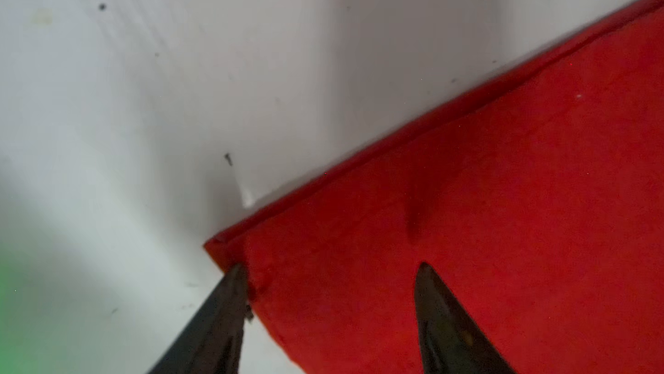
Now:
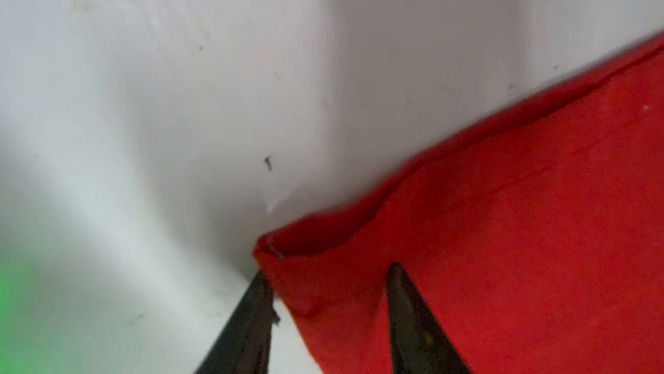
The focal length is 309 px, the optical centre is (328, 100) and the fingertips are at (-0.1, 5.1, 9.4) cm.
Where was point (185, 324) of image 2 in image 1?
[158, 316]
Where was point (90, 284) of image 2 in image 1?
[66, 282]
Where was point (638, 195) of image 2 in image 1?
[584, 177]
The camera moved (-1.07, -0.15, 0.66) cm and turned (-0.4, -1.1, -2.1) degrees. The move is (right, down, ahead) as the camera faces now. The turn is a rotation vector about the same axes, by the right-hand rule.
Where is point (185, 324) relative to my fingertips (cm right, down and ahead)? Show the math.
In image 1: (158, 316)
Lens distortion: small
Without the rotation = (158, 316) rotated by (0.4, 1.1, 2.1) degrees = (159, 304)
Disparity in x = 159 - 185 = -26 px
Pixels from centre = 159 - 328 = -169 px
Depth = (focal length * move right - pixels from centre * move ahead) / disparity = (309 * (-1.07) - (-169) * 0.66) / (-26) = (-330.63 - (-111.54)) / (-26) = -219.09 / (-26) = 8.4 cm
Right of the camera ≈ -3.9 cm
Down from the camera ≈ 5.7 cm
Offset = (right, down, depth) - fingertips = (-3.9, 5.7, 8.4) - (-0.1, 5.1, 9.4) = (-3.8, 0.6, -1.0) cm
If I closed now, would that point be between the fingertips? maybe
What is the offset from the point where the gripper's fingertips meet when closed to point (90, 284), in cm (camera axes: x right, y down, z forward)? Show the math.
In image 1: (66, 282)
Lens distortion: small
Without the rotation = (66, 282) rotated by (0.4, 1.1, 2.1) degrees = (71, 267)
Disparity in x = 71 - 90 = -19 px
Pixels from centre = 71 - 328 = -257 px
Depth = (focal length * move right - pixels from centre * move ahead) / disparity = (309 * (-1.07) - (-257) * 0.66) / (-19) = (-330.63 - (-169.62)) / (-19) = -161.01 / (-19) = 8.5 cm
Right of the camera ≈ -6.5 cm
Down from the camera ≈ 4.7 cm
Offset = (right, down, depth) - fingertips = (-6.5, 4.7, 8.5) - (-0.1, 5.1, 9.4) = (-6.4, -0.4, -0.9) cm
If I closed now, would that point be between the fingertips? no
